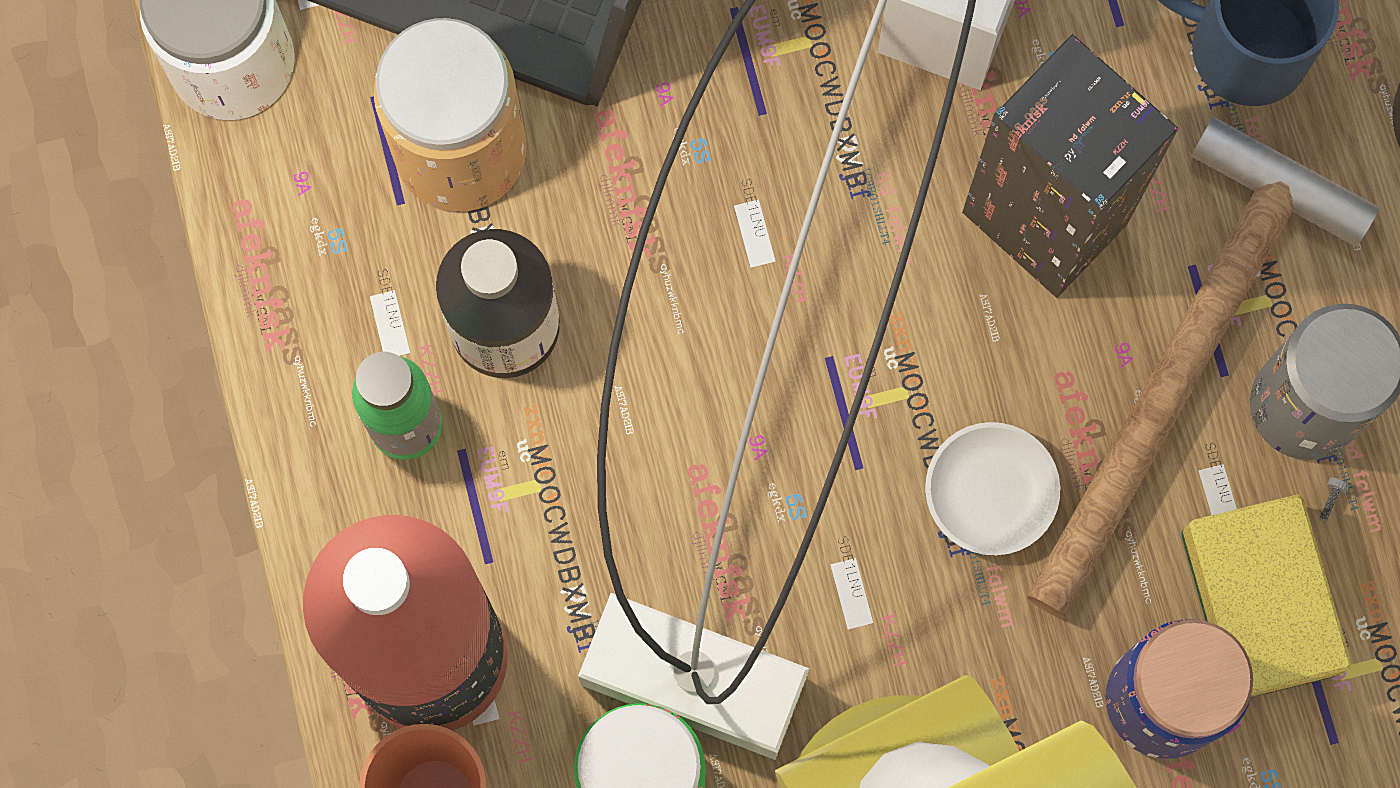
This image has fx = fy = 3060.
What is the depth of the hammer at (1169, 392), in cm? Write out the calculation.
Physical size ≈ 30.3 cm
Endpoints: (1050, 612), (1296, 162)
Apparent size = √((1296 - 1050)² + (612 - 162)²) = 513 px
Distance from the camera = focal length · physical size / apparent size = 3060 · 30.3 / 513 = 180.7 cm
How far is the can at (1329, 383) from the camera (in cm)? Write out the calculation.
Physical size ≈ 6.3 cm
Endpoints: (1286, 340), (1369, 423)
Apparent size = √((1369 - 1286)² + (423 - 340)²) = 117 px
Distance from the camera = focal length · physical size / apparent size = 3060 · 6.3 / 117 = 164.8 cm
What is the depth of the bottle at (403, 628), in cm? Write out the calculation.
Physical size ≈ 8.4 cm
Endpoints: (348, 684), (469, 563)
Apparent size = √((469 - 348)² + (684 - 563)²) = 171 px
Distance from the camera = focal length · physical size / apparent size = 3060 · 8.4 / 171 = 150.3 cm
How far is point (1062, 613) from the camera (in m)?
1.738
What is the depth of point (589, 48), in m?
1.815
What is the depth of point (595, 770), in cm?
161.1
